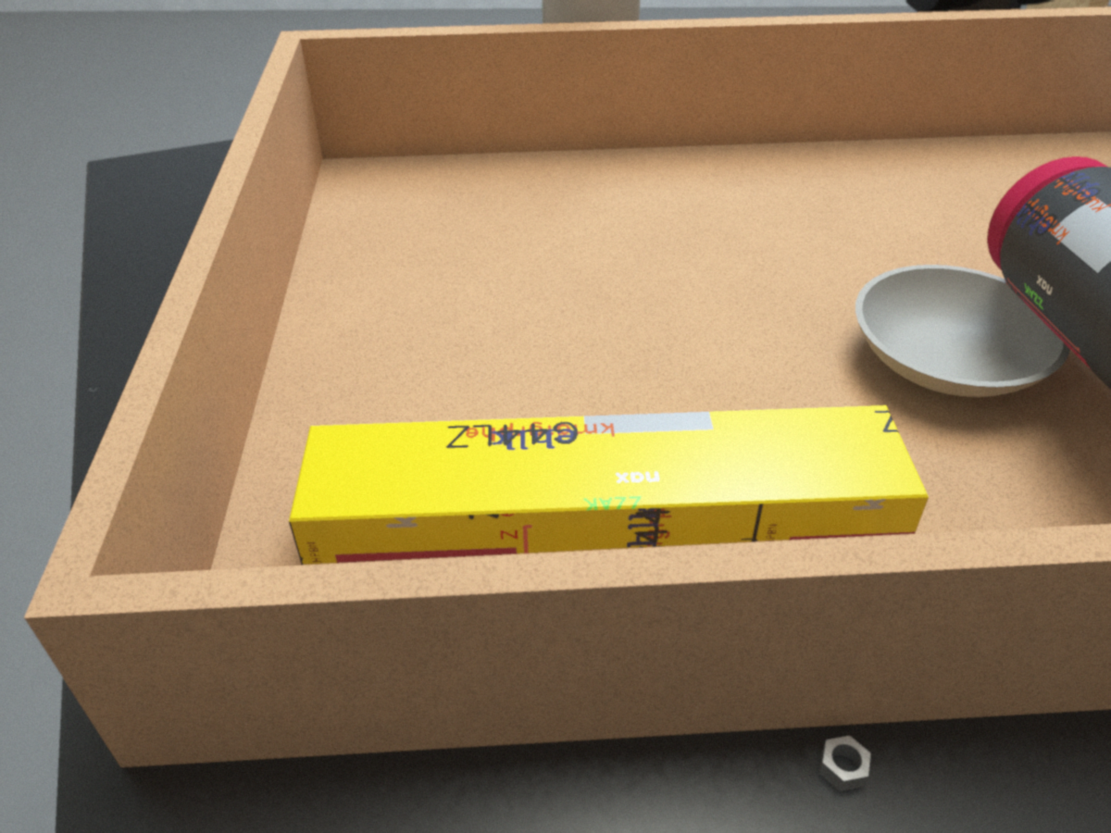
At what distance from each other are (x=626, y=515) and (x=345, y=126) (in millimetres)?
354

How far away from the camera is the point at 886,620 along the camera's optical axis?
25.4 cm

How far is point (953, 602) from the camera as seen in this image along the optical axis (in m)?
0.25

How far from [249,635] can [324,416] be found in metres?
0.16

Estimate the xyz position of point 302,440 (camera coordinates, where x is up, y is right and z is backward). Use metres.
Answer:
(-0.010, -0.104, -0.383)

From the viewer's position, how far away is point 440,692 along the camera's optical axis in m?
0.26

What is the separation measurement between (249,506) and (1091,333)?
0.32m

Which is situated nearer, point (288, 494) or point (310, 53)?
point (288, 494)

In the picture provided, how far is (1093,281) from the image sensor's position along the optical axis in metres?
0.34

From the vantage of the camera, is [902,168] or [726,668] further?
[902,168]

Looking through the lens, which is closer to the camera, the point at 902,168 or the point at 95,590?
the point at 95,590

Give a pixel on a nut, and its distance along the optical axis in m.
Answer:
(851, 752), 0.279 m

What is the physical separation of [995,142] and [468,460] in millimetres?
437

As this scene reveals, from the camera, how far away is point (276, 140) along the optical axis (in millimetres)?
456

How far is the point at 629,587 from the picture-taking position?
23.7cm

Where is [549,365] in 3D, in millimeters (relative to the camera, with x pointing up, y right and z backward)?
(23, -3, -418)

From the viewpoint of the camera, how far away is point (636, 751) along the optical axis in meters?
0.28

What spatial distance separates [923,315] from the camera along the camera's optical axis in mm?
434
